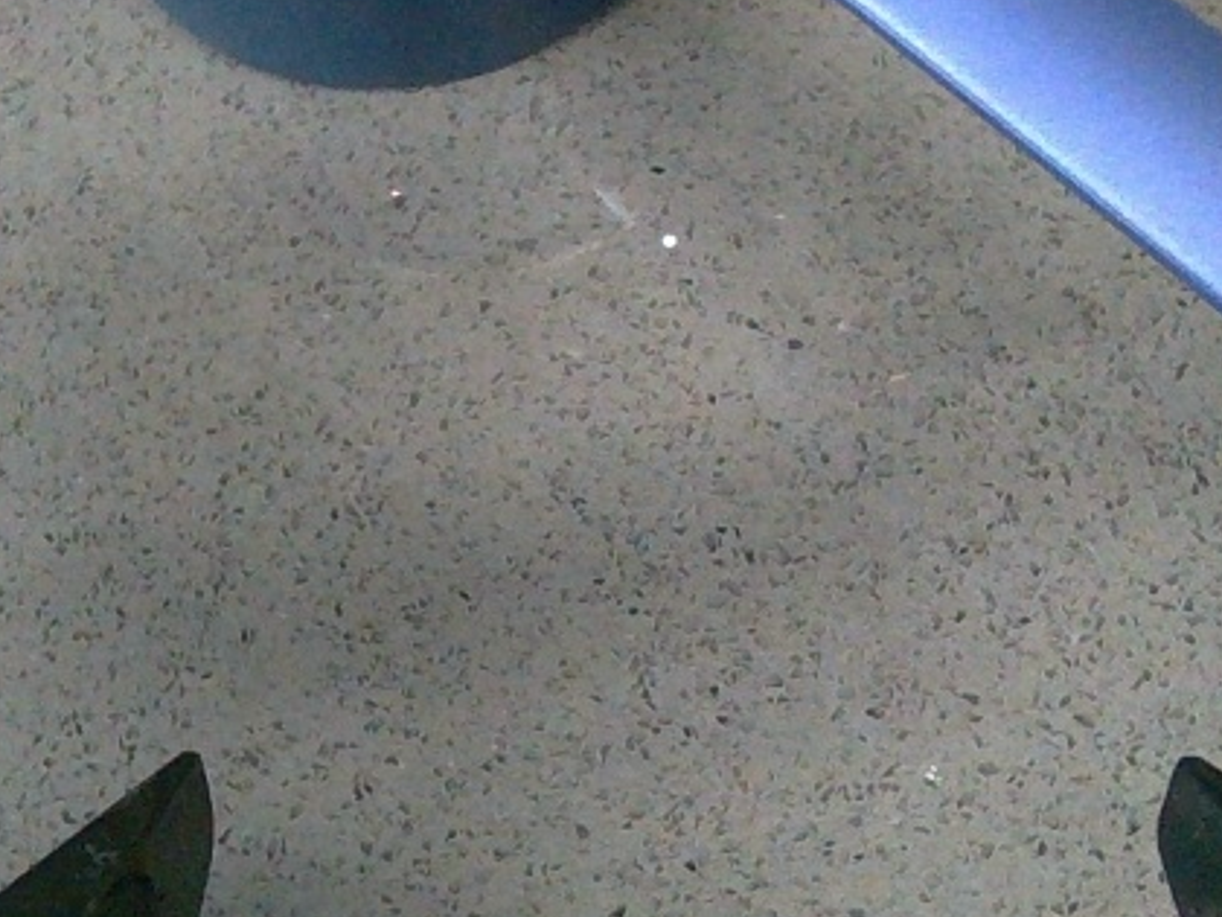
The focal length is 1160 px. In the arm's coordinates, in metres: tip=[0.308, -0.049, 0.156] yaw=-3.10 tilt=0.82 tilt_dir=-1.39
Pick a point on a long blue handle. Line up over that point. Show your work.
Long blue handle: at (1141, 106)
Going straight down, the gripper lands at: (698, 833)
Offset right in the picture ≈ 0.065 m
Offset up in the picture ≈ 0.096 m
Picture right, in the arm's axes = (cos(yaw), sin(yaw)) = (cos(-3.10), sin(-3.10)) = (-0.999, -0.042)
Picture up, in the arm's axes = (-sin(yaw), cos(yaw)) = (0.042, -0.999)
Move = offset right * picture right + offset up * picture up = 0.065 * (-0.999, -0.042) + 0.096 * (0.042, -0.999) = (-0.061, -0.099) m
Goal = tip + move = (0.308, -0.049) + (-0.061, -0.099) = (0.247, -0.148) m
Distance to move = sqrt((-0.061)^2 + (-0.099)^2) = 0.116 m
Lined up before the move (within 0.02 m)? 0.116 >= 0.02, so no
